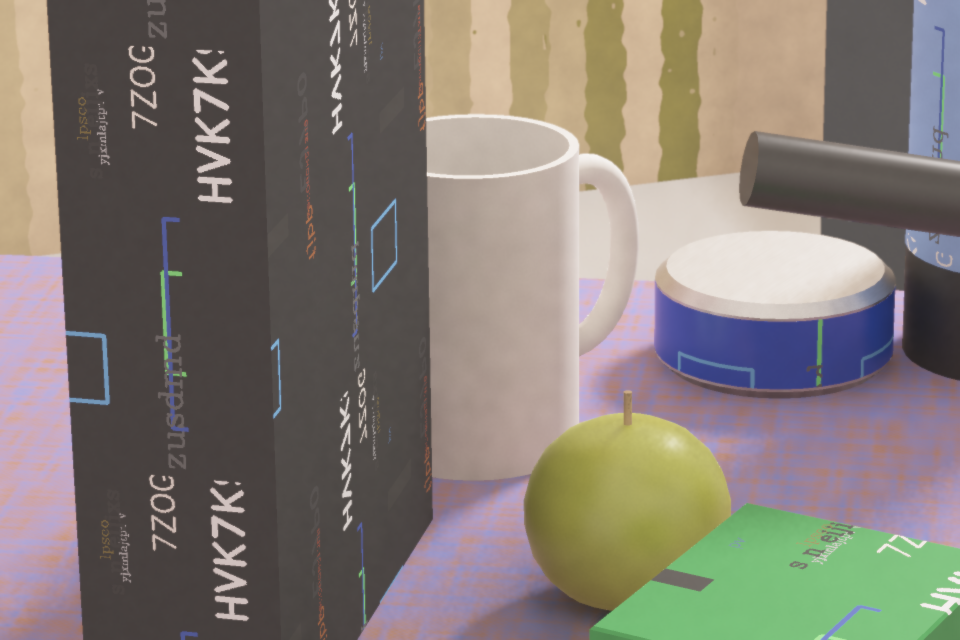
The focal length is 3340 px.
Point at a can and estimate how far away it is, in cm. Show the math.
Pixel: (774, 314)
Endpoints: (654, 310), (893, 318)
Size in pixels = √((893 - 654)² + (318 - 310)²) = 239 px
Physical size ≈ 8.4 cm
Depth = focal length · physical size / size in pixels = 3340 · 8.4 / 239 = 117.4 cm
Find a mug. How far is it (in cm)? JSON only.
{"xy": [513, 287], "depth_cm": 107.5}
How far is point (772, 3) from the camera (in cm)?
412.1
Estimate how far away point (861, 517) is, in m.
1.064
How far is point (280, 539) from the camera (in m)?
0.896
